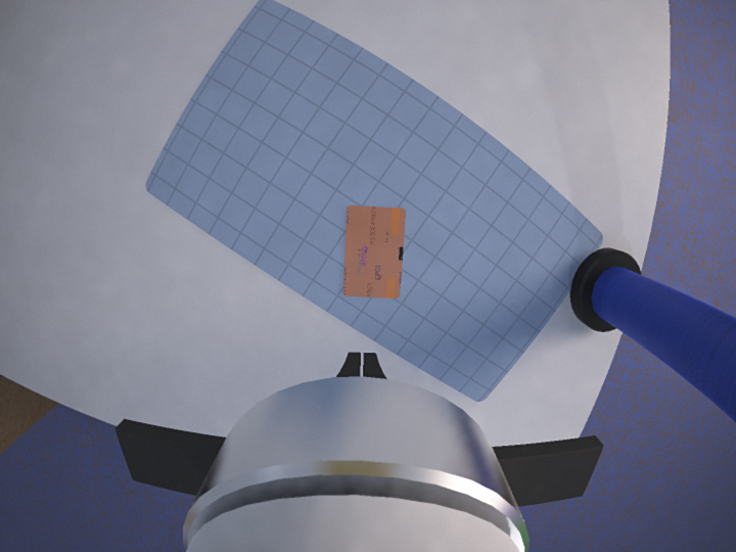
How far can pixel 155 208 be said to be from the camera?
1.119 ft

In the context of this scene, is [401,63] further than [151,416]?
No

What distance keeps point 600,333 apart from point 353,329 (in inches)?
11.07

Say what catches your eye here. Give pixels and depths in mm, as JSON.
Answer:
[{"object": "card", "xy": [373, 251], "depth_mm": 352}]

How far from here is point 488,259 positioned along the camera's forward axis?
355 millimetres

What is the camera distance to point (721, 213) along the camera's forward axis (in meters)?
1.025

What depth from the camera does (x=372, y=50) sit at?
0.308 metres

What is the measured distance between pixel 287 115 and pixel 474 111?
0.173m

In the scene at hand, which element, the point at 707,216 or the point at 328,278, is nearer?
the point at 328,278

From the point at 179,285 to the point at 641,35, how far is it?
1.922 feet

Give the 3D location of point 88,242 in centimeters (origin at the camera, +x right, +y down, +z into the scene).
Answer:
(-31.6, -3.8, 34.8)

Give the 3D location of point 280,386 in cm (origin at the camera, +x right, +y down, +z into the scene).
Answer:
(-9.3, 11.9, 38.8)

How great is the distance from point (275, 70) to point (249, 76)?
25mm

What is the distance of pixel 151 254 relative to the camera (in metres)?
0.352

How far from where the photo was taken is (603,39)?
29.8cm

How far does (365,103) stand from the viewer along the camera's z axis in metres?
0.320

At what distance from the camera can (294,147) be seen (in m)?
0.329

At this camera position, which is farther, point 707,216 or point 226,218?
point 707,216
